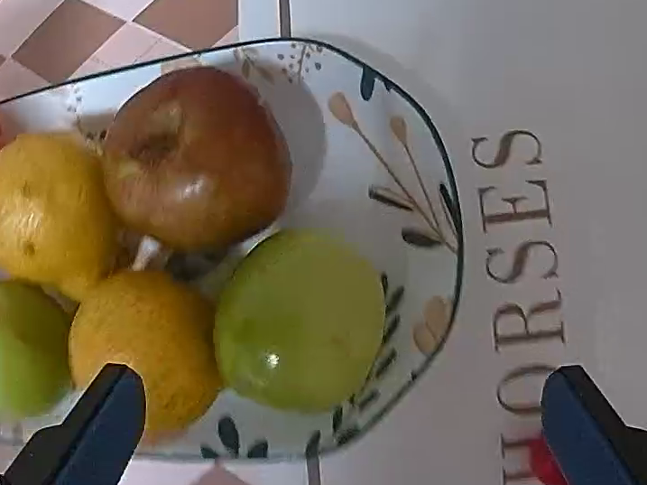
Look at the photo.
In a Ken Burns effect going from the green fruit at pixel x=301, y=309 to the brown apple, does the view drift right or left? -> Left
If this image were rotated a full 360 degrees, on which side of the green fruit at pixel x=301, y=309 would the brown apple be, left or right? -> Left
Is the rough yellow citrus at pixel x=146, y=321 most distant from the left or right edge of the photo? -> Right
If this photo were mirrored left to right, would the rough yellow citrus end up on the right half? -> Yes
